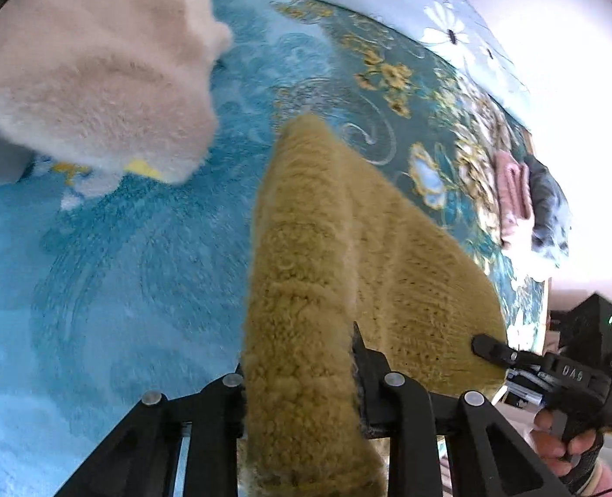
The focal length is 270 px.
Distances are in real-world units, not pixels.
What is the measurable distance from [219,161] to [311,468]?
0.206 metres

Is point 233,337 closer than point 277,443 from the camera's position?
No

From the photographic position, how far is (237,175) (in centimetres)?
20.2

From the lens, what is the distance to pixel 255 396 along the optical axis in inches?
2.71

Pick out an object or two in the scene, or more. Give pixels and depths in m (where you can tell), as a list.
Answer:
- fluffy cream garment (92, 71)
- teal floral blanket (106, 267): 0.161 m
- olive-yellow knit sweater (354, 249)

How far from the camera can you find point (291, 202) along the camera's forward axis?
0.111m

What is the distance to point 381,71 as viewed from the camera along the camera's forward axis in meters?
0.288

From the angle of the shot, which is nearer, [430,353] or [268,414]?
[268,414]

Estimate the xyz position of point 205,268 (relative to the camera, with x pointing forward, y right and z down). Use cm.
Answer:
(19.0, -7.5, 1.5)

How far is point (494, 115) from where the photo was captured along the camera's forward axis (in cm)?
47.9

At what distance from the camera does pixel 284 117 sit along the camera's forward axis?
0.221 meters

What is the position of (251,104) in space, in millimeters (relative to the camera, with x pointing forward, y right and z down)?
(209, -48, -127)

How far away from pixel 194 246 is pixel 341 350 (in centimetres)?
14.6

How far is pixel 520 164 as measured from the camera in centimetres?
44.2

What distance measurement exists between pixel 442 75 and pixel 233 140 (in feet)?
1.378

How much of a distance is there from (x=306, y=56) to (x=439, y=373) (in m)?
0.319

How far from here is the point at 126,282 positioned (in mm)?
167
